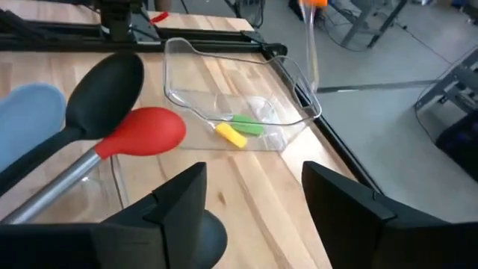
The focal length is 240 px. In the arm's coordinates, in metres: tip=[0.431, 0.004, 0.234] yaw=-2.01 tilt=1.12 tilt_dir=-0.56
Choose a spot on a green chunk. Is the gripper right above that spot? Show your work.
Green chunk: at (252, 129)
Spot straight below the gripper: (211, 261)
Gap right in the picture ≈ 0.063 m
Gap up in the picture ≈ 0.221 m
Picture right, in the arm's axes = (cos(yaw), sin(yaw)) = (cos(-2.01), sin(-2.01)) = (-0.425, -0.905)
Picture up, in the arm's axes = (-sin(yaw), cos(yaw)) = (0.905, -0.425)
Move = gap right × picture right + gap up × picture up = 0.063 × (-0.425, -0.905) + 0.221 × (0.905, -0.425) = (0.173, -0.151) m
New position = tip + move = (0.431, 0.004) + (0.173, -0.151) = (0.604, -0.147) m
Distance to move = √(0.173² + (-0.151)²) = 0.230 m
Lined up (within 0.02 m)? 0.230 ≥ 0.02, so no
